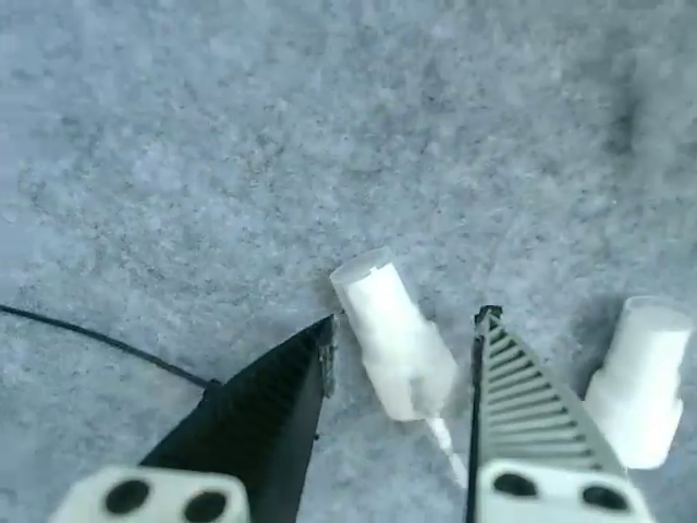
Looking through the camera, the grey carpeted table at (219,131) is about 0.124 m away.
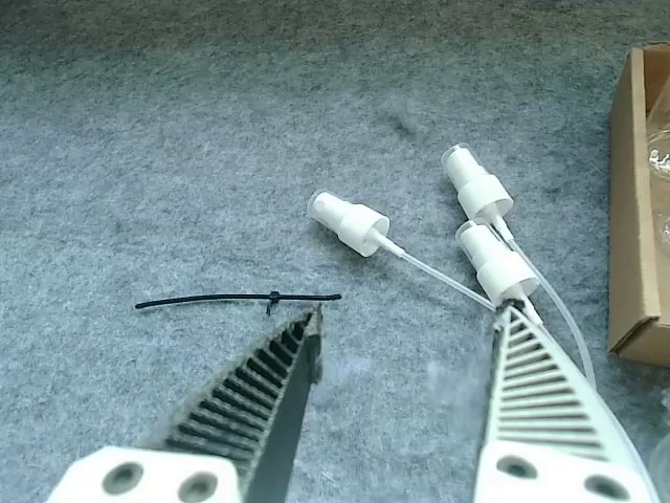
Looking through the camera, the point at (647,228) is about 0.185 m away.
